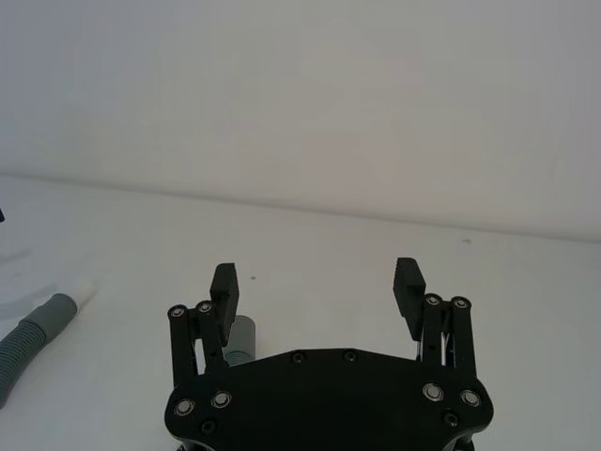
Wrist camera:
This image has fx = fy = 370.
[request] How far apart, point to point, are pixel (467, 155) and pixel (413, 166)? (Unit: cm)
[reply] The real-world distance between pixel (467, 155) and pixel (413, 166) is approximately 6.9 centimeters.
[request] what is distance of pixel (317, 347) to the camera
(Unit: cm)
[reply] From the lens, pixel (317, 347) is about 34.3 centimeters away.
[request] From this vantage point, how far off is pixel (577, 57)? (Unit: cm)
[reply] The distance between the lens and pixel (577, 57) is 40.9 centimeters.
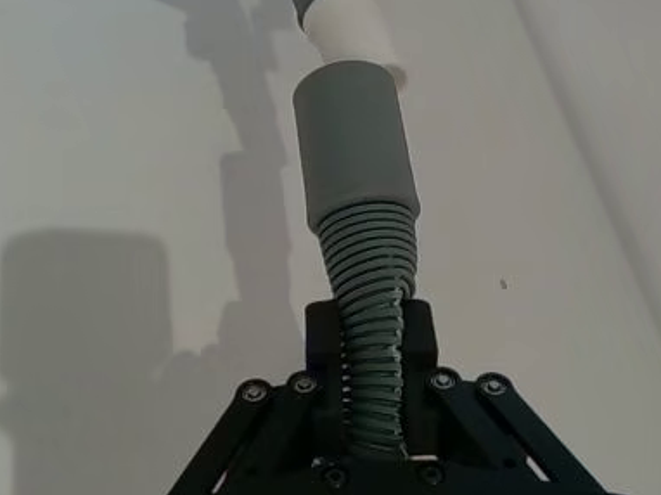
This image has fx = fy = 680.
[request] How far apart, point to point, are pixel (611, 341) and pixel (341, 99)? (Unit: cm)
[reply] The real-world distance between pixel (611, 341) and pixel (341, 99) is approximately 29.3 centimeters.
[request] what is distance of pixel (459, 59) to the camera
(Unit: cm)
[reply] From the lens, pixel (459, 59) is about 44.2 centimeters away.
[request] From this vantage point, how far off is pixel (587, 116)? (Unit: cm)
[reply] The distance between the lens and pixel (587, 116) is 51.5 centimeters.
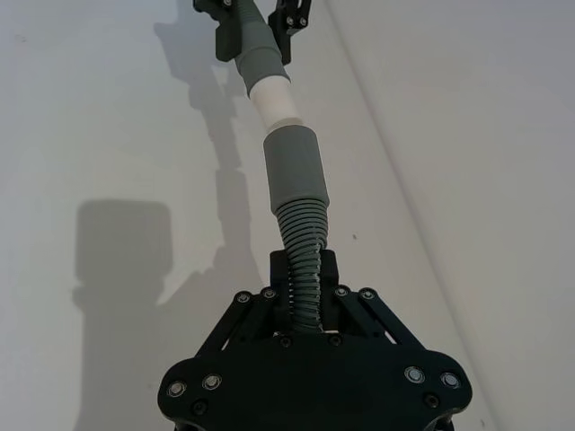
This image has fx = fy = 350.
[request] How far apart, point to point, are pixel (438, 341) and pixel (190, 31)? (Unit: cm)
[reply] The real-world distance between pixel (438, 341) and pixel (190, 31) is approximately 43.2 centimeters.
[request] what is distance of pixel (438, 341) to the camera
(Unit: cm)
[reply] From the lens, pixel (438, 341) is about 40.1 centimeters away.
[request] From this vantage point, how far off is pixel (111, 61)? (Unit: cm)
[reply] The distance between the lens and pixel (111, 61) is 29.5 centimeters.
